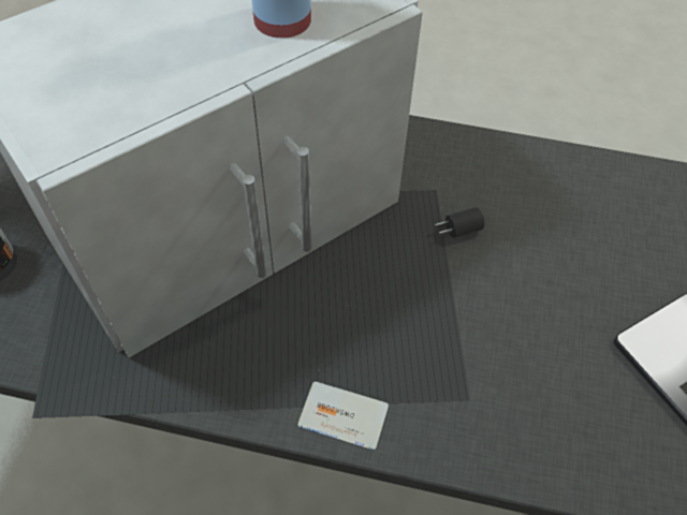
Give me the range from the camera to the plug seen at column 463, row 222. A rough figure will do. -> Roughly 35 in
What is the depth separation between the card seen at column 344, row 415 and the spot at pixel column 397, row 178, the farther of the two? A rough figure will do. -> Roughly 5 in
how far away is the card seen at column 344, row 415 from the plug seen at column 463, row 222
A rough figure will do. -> Roughly 11 in
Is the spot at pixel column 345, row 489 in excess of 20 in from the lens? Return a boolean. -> True
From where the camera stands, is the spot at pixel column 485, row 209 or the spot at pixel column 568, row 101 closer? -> The spot at pixel column 485, row 209
